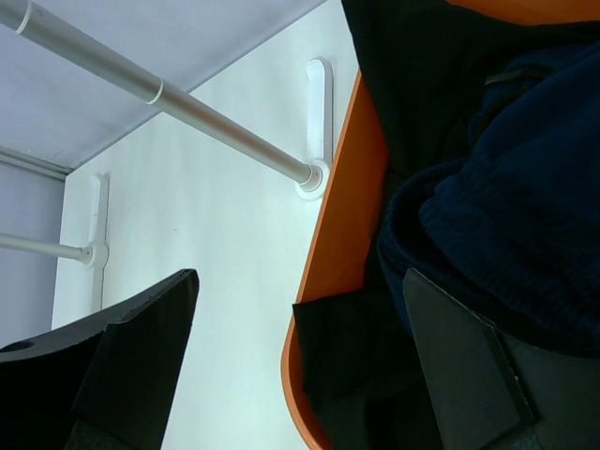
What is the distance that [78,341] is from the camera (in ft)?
0.251

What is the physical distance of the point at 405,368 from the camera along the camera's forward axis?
253 millimetres

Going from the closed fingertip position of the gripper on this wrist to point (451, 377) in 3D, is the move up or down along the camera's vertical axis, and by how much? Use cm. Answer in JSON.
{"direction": "down", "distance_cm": 2.3}

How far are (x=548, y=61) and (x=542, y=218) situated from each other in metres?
0.135

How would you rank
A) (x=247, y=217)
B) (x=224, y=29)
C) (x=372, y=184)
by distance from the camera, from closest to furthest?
1. (x=372, y=184)
2. (x=247, y=217)
3. (x=224, y=29)

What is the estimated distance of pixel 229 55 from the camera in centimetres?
67.8

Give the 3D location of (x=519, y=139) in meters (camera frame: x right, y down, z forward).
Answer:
(0.112, -0.047, 0.188)

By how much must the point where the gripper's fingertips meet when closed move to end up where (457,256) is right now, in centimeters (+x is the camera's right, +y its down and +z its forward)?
(8.3, -0.5, 4.4)

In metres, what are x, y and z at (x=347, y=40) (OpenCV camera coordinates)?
(0.064, -0.276, 0.535)

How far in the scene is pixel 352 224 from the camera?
1.066 ft

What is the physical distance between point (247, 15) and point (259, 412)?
0.614m

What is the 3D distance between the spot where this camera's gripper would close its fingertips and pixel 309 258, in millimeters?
137

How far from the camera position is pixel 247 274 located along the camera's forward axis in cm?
53.3

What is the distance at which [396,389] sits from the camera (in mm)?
242

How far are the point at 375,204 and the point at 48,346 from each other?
1.012 feet

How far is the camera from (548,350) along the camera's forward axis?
67 millimetres

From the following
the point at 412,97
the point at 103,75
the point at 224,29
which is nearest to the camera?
the point at 103,75

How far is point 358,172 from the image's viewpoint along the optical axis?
318 millimetres

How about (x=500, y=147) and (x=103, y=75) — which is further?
(x=103, y=75)

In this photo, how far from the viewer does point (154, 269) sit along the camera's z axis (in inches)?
25.52

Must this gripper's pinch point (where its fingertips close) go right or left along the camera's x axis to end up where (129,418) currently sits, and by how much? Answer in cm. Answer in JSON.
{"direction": "left", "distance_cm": 4.2}

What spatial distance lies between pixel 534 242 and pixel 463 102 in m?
0.152

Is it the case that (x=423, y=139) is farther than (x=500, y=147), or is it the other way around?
(x=423, y=139)

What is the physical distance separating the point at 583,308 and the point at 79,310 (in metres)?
0.828

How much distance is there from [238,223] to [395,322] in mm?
336

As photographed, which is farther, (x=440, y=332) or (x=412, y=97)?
(x=412, y=97)

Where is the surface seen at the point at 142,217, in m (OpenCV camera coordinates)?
(-0.313, -0.023, 0.707)
